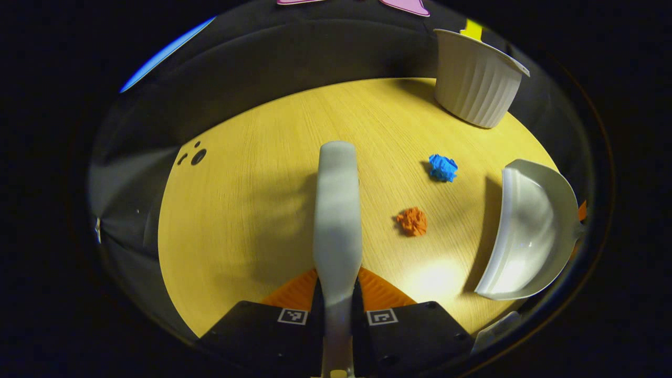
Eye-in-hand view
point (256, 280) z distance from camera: 159 mm.
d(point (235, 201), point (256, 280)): 126 mm.
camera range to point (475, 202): 167 mm.
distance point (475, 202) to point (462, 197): 25 mm.
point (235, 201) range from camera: 211 mm.
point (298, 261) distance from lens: 167 mm.
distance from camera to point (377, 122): 247 mm.
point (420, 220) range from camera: 163 mm.
